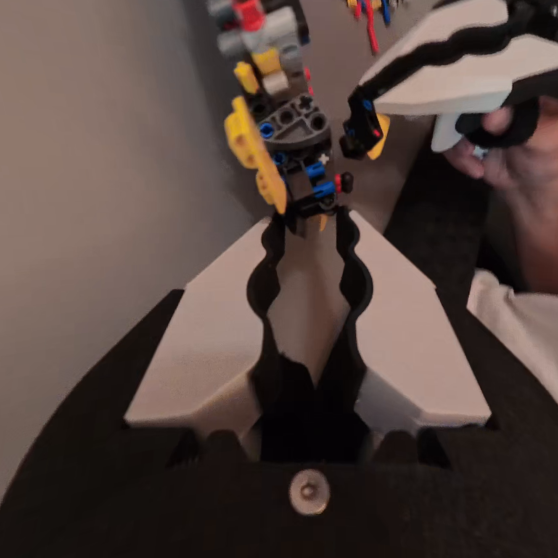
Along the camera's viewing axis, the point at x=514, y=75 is 5.5 inches out.
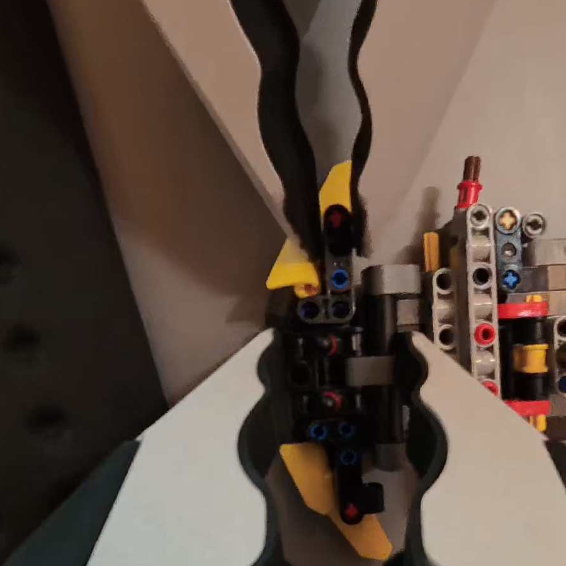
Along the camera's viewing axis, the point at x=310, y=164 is 5.1 inches out.
